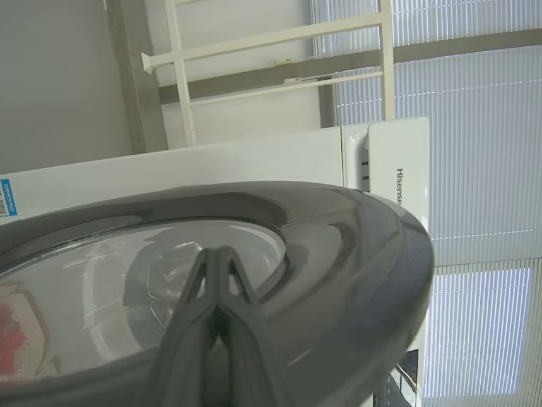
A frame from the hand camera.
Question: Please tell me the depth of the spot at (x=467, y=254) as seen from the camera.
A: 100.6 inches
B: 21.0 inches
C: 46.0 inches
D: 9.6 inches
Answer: C

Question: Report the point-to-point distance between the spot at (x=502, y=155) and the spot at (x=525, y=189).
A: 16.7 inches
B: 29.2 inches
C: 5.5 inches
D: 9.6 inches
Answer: C

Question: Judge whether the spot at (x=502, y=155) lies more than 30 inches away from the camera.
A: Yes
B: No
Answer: A

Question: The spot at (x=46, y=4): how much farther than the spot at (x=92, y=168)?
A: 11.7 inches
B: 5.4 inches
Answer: A

